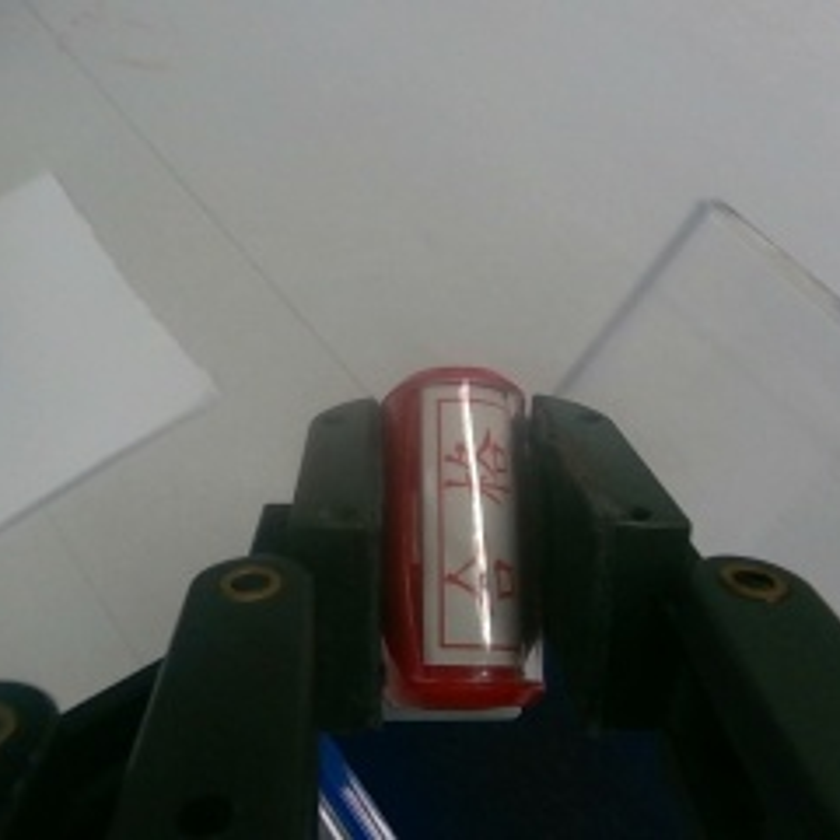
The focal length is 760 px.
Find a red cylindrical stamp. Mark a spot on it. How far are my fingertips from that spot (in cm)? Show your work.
Where the fingertips would meet: pixel (447, 463), depth ≈ 11.2 cm
Red cylindrical stamp: pixel (456, 638), depth ≈ 8.6 cm
Forward = object depth - fingertip depth = 8.6 - 11.2 = -2.6 cm
Right of the fingertips ≈ -0.1 cm
Down from the fingertips ≈ 1.8 cm
Distance = sqrt(forward^2 + right^2 + down^2) = sqrt((-2.6)^2 + (-0.1)^2 + 1.8^2) = 3.2 cm
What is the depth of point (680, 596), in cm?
7.2
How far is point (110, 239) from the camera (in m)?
0.247
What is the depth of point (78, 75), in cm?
28.4
